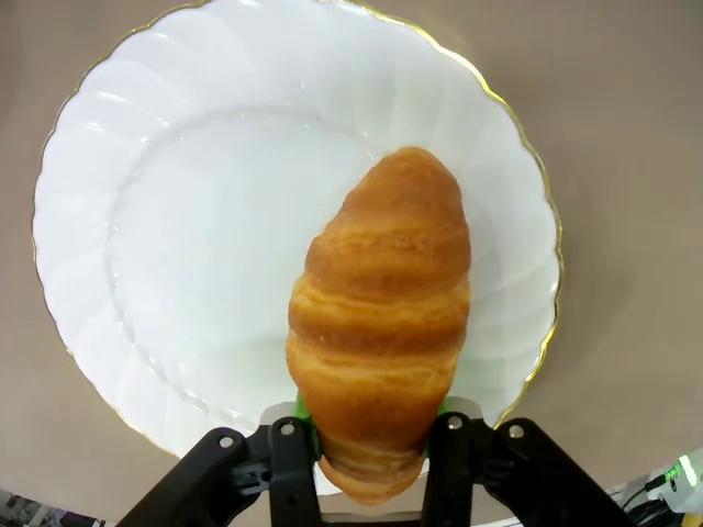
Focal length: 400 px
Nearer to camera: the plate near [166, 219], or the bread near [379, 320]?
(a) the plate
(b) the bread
(b) the bread
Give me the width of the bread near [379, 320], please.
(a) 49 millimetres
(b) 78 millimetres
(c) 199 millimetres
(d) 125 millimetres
(a) 49 millimetres
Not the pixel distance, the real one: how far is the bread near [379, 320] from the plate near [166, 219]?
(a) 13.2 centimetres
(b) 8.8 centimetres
(b) 8.8 centimetres
